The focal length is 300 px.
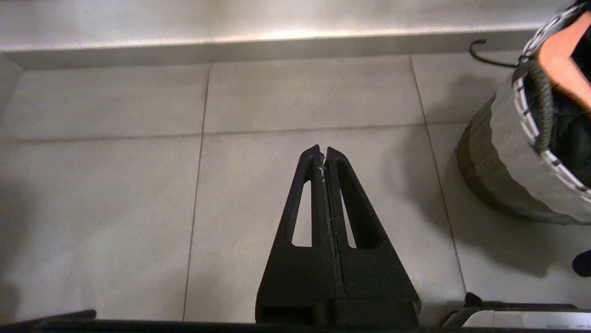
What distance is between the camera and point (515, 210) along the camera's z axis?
597 millimetres

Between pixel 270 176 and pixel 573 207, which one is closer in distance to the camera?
pixel 573 207

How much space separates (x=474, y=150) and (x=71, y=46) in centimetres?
105.1

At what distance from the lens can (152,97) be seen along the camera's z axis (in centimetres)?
83.8

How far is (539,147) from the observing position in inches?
15.99

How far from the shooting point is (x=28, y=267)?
0.678m

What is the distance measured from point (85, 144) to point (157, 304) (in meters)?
0.469

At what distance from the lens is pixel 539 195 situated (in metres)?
0.474

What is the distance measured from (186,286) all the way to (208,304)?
64 mm

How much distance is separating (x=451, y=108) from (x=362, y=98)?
235 millimetres

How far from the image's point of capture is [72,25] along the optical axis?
76.4 cm

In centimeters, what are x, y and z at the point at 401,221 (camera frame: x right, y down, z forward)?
(24.0, 12.0, 69.2)

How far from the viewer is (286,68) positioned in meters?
0.861

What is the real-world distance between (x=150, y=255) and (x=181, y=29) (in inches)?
22.61

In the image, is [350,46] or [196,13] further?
[350,46]

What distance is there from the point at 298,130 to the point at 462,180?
1.381ft

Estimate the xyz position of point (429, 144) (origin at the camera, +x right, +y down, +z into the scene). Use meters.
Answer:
(0.335, -0.064, 0.761)

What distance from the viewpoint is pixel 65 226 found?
0.711m

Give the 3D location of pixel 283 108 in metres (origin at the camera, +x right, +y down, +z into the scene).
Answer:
(-0.036, -0.163, 0.813)

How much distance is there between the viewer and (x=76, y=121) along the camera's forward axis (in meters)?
0.818

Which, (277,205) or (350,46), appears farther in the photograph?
(350,46)
